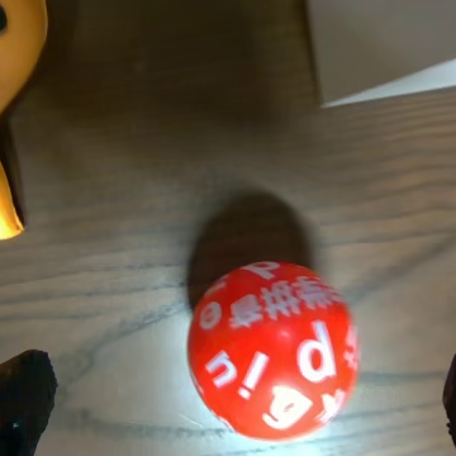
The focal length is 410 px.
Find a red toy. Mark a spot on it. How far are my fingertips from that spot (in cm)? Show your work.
Where the fingertips would meet: pixel (238, 374), depth ≈ 9.5 cm
Red toy: pixel (271, 333), depth ≈ 12.6 cm
Forward = object depth − fingertip depth = 12.6 − 9.5 = 3.1 cm
Right of the fingertips ≈ 1.0 cm
Down from the fingertips ≈ -0.2 cm
Straight-line distance = √(forward² + right² + down²) = √(3.1² + 1.0² + (-0.2)²) = 3.3 cm
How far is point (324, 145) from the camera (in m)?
0.18
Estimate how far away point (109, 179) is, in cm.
16.9
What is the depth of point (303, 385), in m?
0.12
